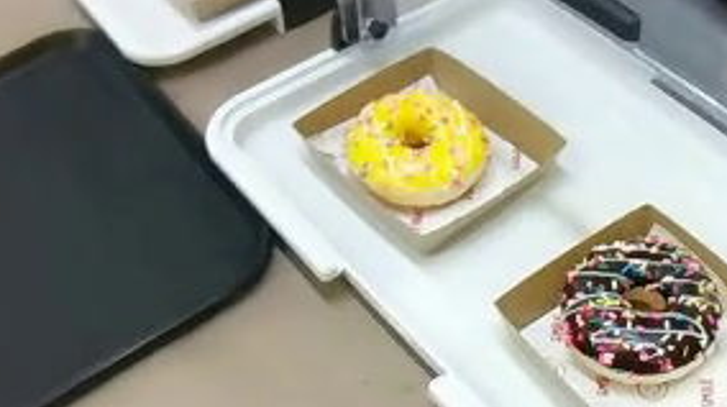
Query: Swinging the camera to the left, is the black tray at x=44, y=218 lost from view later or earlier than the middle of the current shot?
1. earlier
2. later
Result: 2
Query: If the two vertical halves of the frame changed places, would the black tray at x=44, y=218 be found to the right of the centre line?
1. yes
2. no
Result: 1
